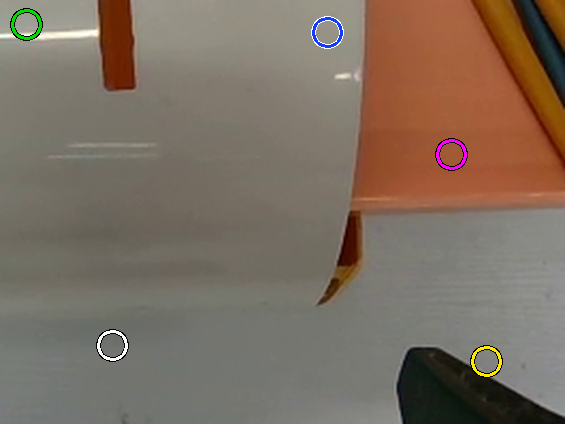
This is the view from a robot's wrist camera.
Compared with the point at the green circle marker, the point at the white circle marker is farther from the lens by 8.9 in.
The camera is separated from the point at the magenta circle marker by 10.1 in.
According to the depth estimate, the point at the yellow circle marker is 17.0 in from the camera.
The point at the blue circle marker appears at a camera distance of 7.4 in.
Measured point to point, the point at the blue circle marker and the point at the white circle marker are 10.1 in apart.
